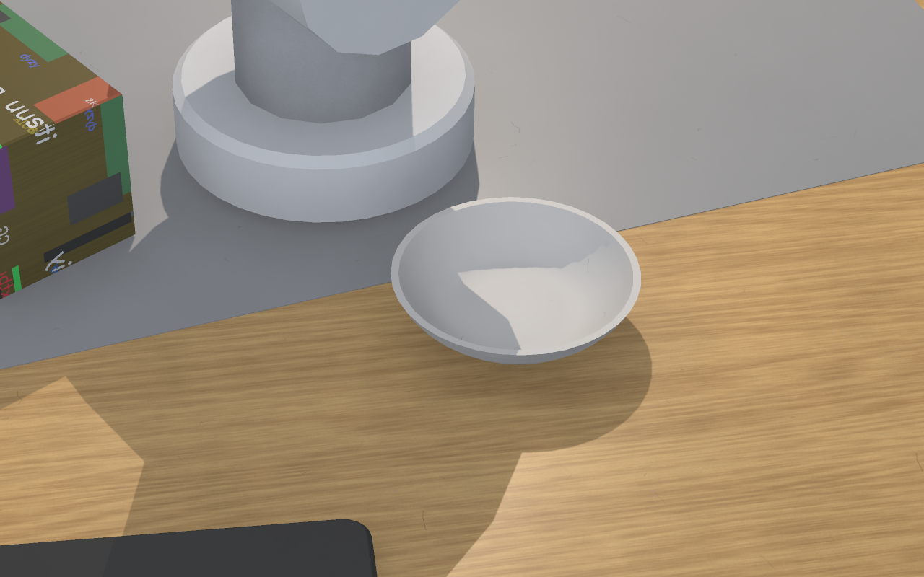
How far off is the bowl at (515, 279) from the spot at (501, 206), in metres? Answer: 0.031
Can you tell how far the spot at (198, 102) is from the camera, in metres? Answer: 0.957
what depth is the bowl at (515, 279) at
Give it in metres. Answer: 0.920
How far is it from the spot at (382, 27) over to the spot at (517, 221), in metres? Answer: 0.096
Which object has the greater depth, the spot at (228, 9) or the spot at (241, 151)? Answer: spot at (228, 9)
